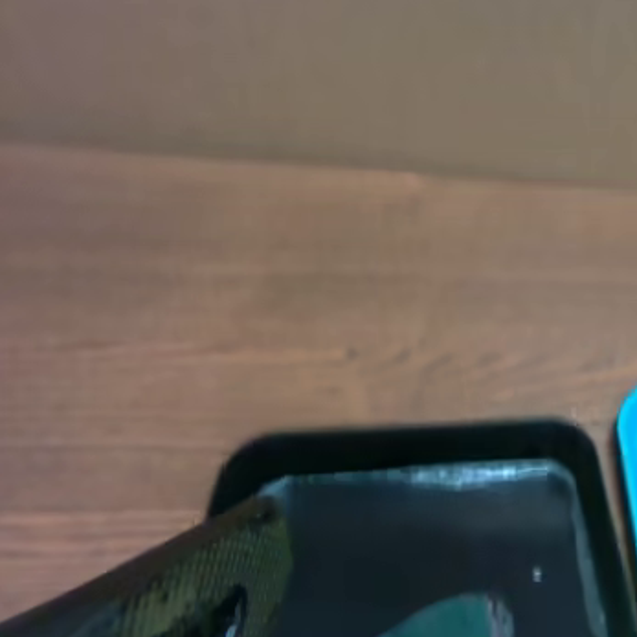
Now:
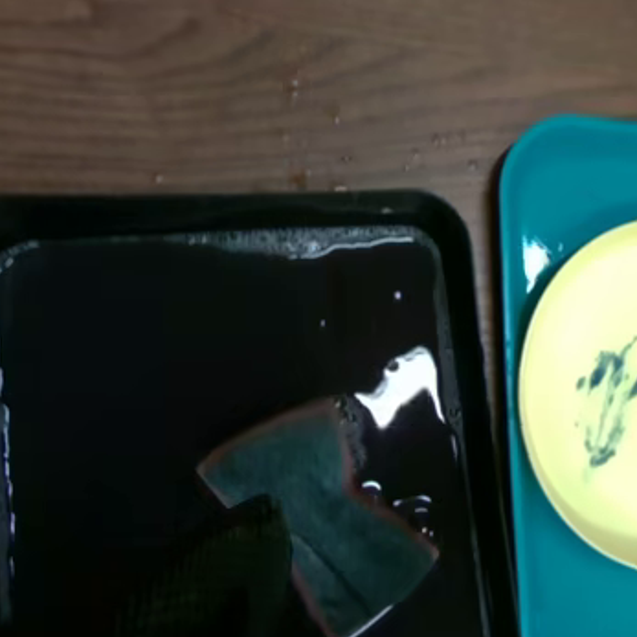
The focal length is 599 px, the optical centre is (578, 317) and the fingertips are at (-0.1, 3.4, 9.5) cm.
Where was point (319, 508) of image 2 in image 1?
out of view
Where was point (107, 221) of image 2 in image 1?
[334, 457]
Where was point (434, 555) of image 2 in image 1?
out of view
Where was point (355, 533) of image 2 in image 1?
out of view
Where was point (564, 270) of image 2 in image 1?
out of view
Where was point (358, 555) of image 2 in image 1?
out of view
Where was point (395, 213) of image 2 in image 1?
[536, 445]
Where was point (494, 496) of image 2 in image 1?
out of view
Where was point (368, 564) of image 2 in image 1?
out of view
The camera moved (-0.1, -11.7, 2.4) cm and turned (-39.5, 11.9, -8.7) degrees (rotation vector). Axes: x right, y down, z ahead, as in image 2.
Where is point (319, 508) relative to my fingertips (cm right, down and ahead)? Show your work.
Match in image 1: out of view, so can't triangulate
Depth by eye ≈ 24.8 cm
Right of the camera = (x − centre x) × depth / focal length = (319 − 578) × 24.8 / 599 = -10.7 cm
Down from the camera = (y − centre y) × depth / focal length = (508 − 317) × 24.8 / 599 = 7.9 cm
From the fingertips = (right, down, depth) − fingertips = (-10.7, 7.9, 24.8) − (-0.1, 3.4, 9.5) = (-10.6, 4.5, 15.3) cm
Would closing now pinch that exact spot? no
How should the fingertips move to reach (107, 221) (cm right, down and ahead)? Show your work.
Match in image 1: (334, 457)
Lens distortion: small
Corrected for the turn = (334, 457) rotated by (39.5, -11.9, 8.7) degrees = (141, -54)
Disparity in y = -54 − 221 = -275 px
Pixels from centre = -54 − 317 = -371 px
Depth = (focal length × move down − pixels from centre × move ahead) / disparity = (599 × (-11.7) − (-371) × 2.4) / (-275) = (-7008.3 − (-890.4)) / (-275) = -6117.9 / (-275) = 22.2 cm
Right of the camera ≈ -17.7 cm
Down from the camera ≈ -3.6 cm
From the fingertips = (right, down, depth) − fingertips = (-17.7, -3.6, 22.2) − (-0.1, 3.4, 9.5) = (-17.6, -7.0, 12.7) cm
Would closing now pinch that exact spot? no
